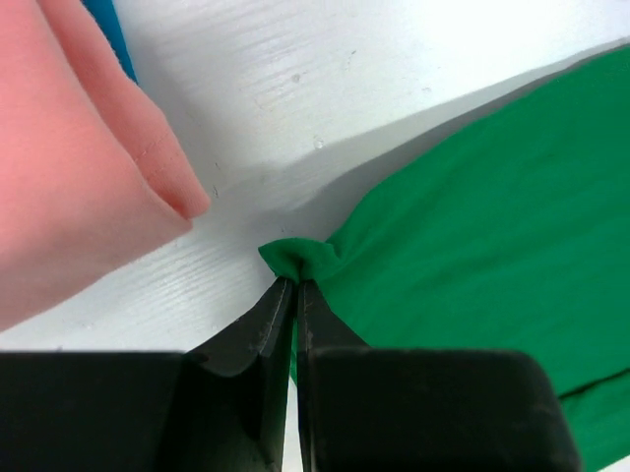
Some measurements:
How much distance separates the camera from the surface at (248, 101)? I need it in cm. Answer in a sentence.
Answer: In camera coordinates, the surface at (248, 101) has a depth of 15.7 centimetres.
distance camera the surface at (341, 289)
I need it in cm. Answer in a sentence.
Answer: The distance from the camera to the surface at (341, 289) is 19.7 centimetres.
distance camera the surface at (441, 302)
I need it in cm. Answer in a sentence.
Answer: The surface at (441, 302) appears at a camera distance of 21.7 centimetres.
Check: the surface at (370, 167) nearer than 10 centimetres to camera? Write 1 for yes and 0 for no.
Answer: 0
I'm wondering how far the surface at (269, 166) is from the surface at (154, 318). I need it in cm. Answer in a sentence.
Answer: Measured point to point, the surface at (154, 318) and the surface at (269, 166) are 9.1 centimetres apart.
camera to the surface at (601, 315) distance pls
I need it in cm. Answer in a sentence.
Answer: The range from the camera to the surface at (601, 315) is 25.3 centimetres.
